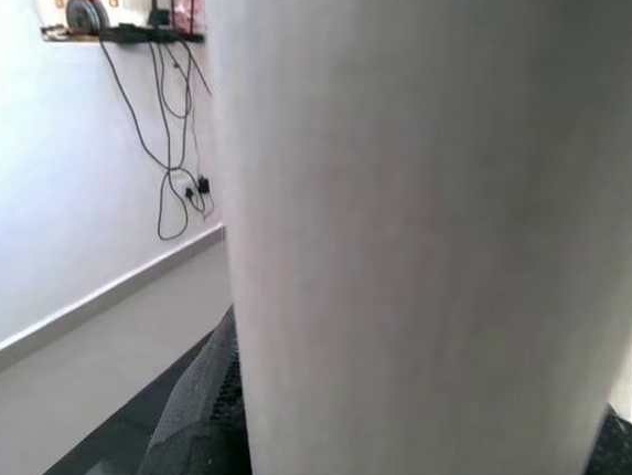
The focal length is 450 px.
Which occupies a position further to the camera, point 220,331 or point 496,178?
point 220,331

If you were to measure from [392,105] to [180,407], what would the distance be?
0.050m

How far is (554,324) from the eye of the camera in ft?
0.163

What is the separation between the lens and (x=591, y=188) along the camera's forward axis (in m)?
0.043

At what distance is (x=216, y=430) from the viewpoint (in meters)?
0.061

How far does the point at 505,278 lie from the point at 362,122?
0.022 metres

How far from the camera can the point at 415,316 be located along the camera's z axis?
0.156 feet

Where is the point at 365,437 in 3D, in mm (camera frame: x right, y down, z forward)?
(6, 25, 56)

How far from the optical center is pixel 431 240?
0.144ft

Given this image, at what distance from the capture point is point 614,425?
65 millimetres

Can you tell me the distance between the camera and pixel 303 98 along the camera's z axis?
0.040m

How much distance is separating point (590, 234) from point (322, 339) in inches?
1.20

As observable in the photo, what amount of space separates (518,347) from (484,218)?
0.018m

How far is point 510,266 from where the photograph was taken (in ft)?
0.149

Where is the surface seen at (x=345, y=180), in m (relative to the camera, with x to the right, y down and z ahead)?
(0.003, -0.005, 0.042)

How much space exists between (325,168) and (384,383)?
26 millimetres

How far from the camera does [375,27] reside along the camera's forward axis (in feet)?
0.125

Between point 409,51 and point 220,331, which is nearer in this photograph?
point 409,51

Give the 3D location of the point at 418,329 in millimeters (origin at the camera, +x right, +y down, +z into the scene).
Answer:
(11, 10, 48)

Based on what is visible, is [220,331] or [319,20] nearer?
[319,20]
